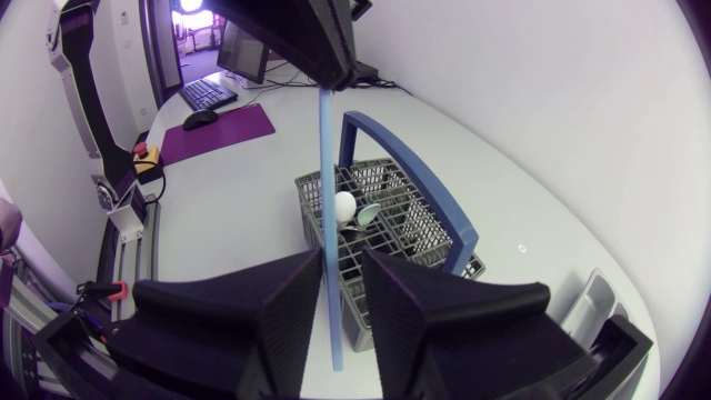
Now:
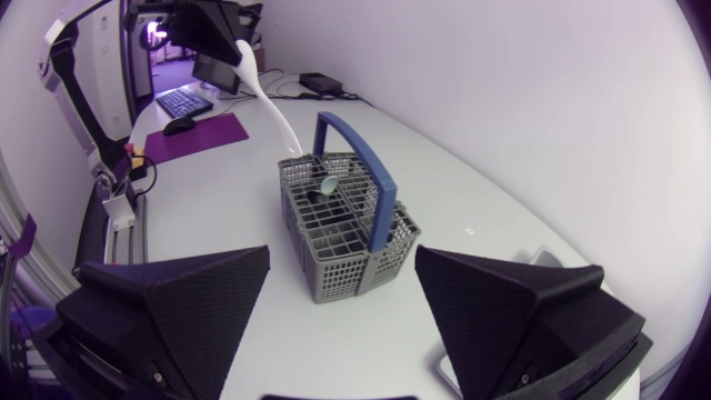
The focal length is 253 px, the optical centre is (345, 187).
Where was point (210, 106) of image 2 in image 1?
[234, 96]
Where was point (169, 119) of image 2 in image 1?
[190, 112]
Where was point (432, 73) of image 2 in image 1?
[478, 60]
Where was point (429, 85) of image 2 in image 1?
[475, 73]
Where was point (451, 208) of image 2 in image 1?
[502, 219]
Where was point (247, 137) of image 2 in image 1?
[273, 130]
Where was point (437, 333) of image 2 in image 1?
hidden
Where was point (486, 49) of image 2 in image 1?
[537, 35]
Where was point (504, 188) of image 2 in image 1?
[556, 194]
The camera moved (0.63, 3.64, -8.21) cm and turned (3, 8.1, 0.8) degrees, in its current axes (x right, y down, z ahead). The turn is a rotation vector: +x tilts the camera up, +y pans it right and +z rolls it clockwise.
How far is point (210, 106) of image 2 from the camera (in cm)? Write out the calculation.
Same point in image 1: (234, 96)
Lens distortion: too large to triangulate
Depth ≈ 87.0 cm
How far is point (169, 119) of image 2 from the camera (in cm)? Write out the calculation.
Same point in image 1: (190, 112)
Lens distortion: too large to triangulate
Depth ≈ 80.3 cm
